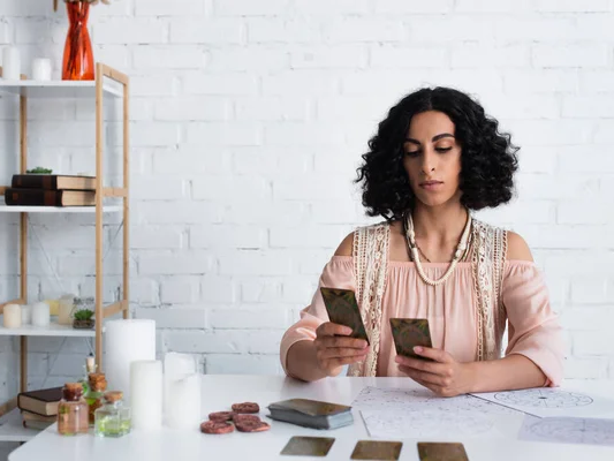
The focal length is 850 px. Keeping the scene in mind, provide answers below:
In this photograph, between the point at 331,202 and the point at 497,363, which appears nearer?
the point at 497,363

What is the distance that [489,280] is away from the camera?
2.18m

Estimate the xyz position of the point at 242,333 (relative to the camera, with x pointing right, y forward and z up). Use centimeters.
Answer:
(-23, 309, -37)

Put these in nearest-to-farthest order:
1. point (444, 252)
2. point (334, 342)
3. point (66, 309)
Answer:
point (334, 342) < point (444, 252) < point (66, 309)

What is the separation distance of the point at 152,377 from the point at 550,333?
0.98 meters

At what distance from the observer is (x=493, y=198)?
2302 millimetres

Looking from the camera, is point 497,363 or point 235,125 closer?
point 497,363

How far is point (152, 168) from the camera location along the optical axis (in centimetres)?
309

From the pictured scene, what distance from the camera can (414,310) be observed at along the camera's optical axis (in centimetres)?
220

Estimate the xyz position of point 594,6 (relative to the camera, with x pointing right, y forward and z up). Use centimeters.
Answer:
(100, 294, 78)

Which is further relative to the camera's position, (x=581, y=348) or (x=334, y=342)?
(x=581, y=348)

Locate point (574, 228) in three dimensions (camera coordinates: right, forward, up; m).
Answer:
(0.94, 2.98, 0.01)

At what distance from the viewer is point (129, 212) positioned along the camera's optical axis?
3.10 m

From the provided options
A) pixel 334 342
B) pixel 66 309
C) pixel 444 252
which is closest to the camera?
pixel 334 342

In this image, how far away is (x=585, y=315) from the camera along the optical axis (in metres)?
2.99

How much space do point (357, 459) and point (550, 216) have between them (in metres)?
1.85

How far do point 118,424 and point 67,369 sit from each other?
1804mm

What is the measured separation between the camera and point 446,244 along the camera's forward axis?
2.27 meters

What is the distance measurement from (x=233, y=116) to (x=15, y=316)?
102cm

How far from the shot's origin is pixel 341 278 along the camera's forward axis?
7.40ft

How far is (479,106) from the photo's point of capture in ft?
7.56

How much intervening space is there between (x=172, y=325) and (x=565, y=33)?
174cm

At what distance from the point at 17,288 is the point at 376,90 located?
1.50m
